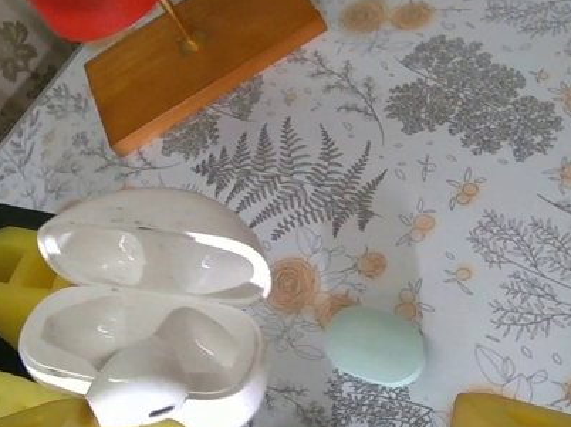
TCP to the pale white earbud near 139,389, side/vertical/depth components? Give it in cm. Return JSON. Count right and down and forward as positive.
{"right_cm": -2.2, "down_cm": -0.7, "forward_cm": 0.1}
am I lined up on the case near 165,263 to within 1.1 centimetres
Return JSON.
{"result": false}
Tool tip moves 4 centimetres along its heading. Still short of the case near 165,263 afterwards? Return JSON.
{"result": false}
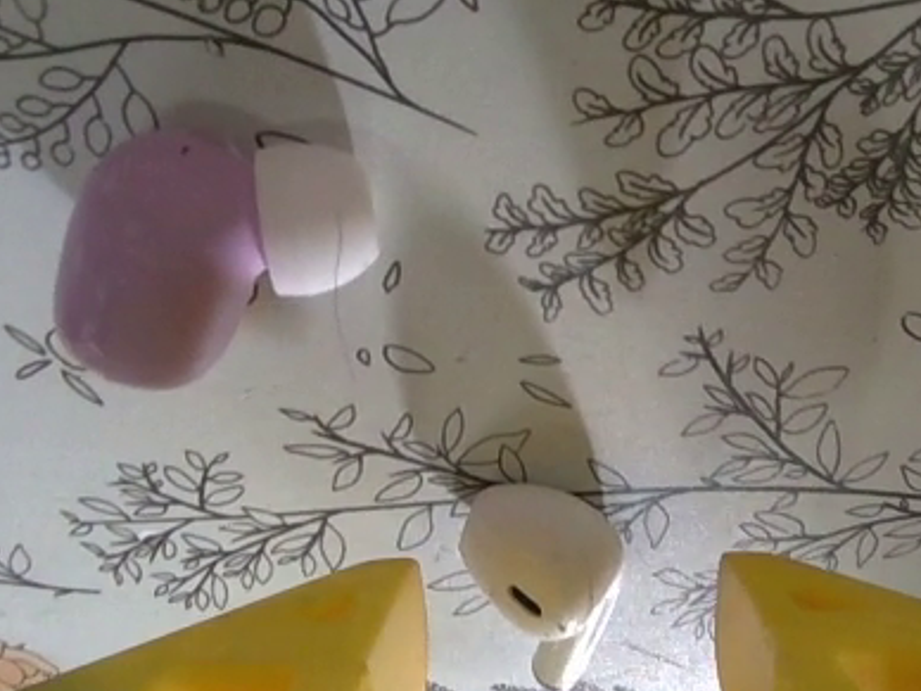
TCP to the lilac oval case near 162,260, side/vertical/depth components? Give it in cm. Return JSON. Positive means right and down and forward.
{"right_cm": -3.1, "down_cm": -4.2, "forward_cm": -0.8}
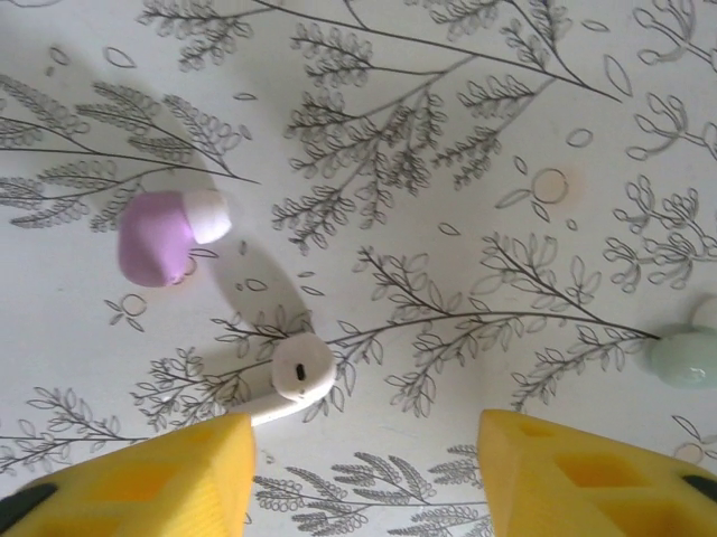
TCP to the white earbud near 303,364, side/vertical/depth components? Give it in cm. Return JSON. Use signs: + is right and down and forward.
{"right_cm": -1.6, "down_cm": -0.4, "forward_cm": 1.9}
